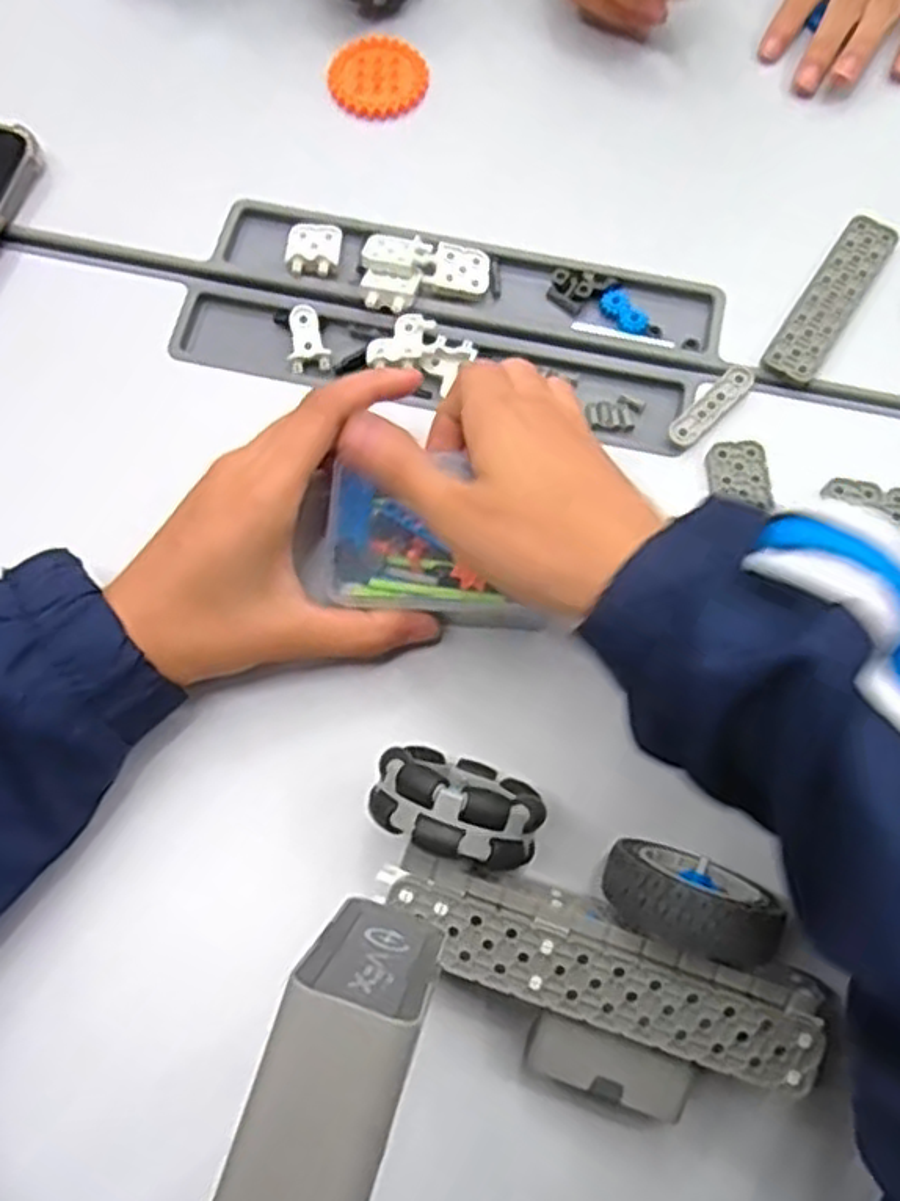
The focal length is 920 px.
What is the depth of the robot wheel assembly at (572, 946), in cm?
32.0
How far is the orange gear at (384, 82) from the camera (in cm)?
47.4
